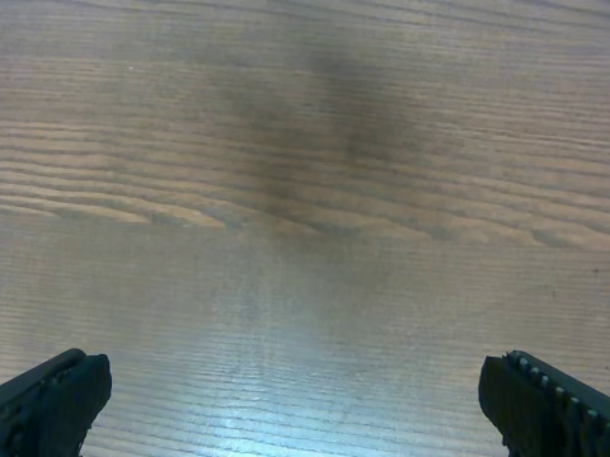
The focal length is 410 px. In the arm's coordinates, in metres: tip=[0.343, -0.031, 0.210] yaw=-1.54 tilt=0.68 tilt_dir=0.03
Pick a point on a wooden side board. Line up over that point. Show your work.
Wooden side board: pixel (296, 344)
Where the gripper would land: (294, 340)
Gap right in the picture ≈ 0.001 m
Gap up in the picture ≈ -0.004 m
Picture right, in the arm's axes = (cos(yaw), sin(yaw)) = (cos(-1.54), sin(-1.54)) = (0.031, -1.000)
Picture up, in the arm's axes = (-sin(yaw), cos(yaw)) = (1.000, 0.031)
Move = gap right * picture right + gap up * picture up = 0.001 * (0.031, -1.000) + (-0.004) * (1.000, 0.031) = (-0.004, -0.001) m
Goal = tip + move = (0.343, -0.031) + (-0.004, -0.001) = (0.339, -0.032) m
Distance to move = sqrt((-0.004)^2 + (-0.001)^2) = 0.004 m
Lined up before moving (within 0.02 m)? 0.004 < 0.02, so yes
